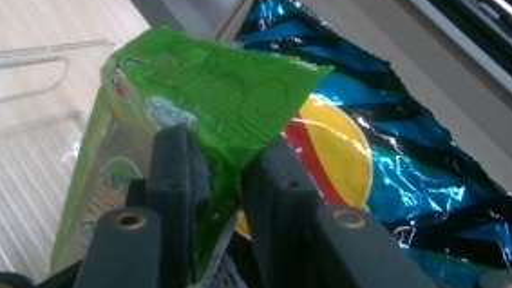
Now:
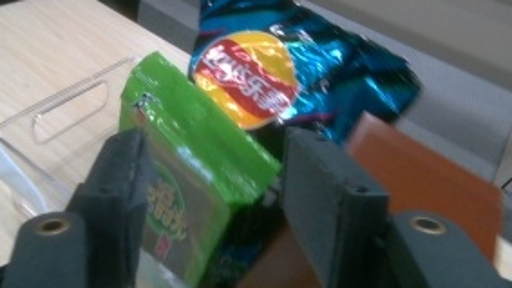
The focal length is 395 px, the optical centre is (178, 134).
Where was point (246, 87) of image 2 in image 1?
hidden
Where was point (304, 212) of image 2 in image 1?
on the gripper
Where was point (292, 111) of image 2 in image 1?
hidden
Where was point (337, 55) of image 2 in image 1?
[455, 205]
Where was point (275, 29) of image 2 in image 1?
[359, 115]
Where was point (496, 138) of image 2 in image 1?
hidden
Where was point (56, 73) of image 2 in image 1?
[6, 19]
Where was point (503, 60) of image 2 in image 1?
hidden
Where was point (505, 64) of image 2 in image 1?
hidden
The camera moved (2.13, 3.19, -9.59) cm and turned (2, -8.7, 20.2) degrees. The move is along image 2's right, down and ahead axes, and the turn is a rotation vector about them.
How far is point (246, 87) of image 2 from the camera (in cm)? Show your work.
Same point in image 1: hidden, so can't triangulate
Depth ≈ 22.1 cm
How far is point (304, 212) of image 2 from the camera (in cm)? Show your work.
Same point in image 1: it moves with the camera, so can't triangulate
Depth ≈ 9.0 cm
